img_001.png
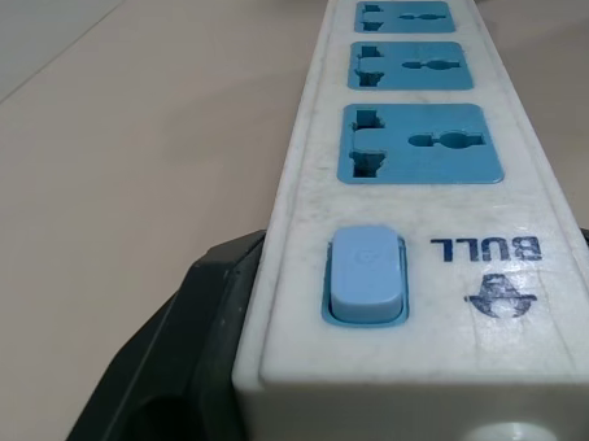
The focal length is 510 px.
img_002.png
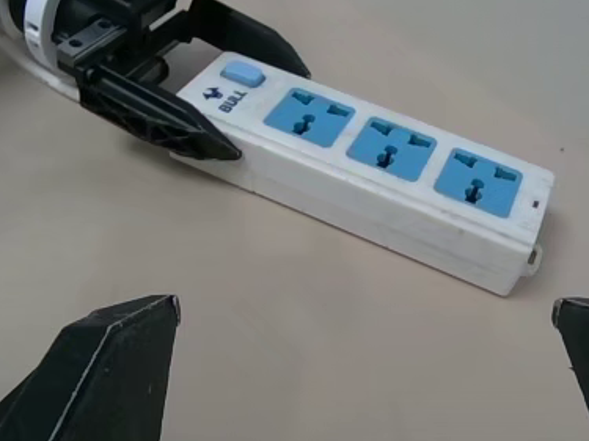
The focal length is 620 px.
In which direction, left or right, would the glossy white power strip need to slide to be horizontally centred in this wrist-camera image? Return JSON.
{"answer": "left"}
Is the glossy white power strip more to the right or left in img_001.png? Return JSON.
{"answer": "right"}
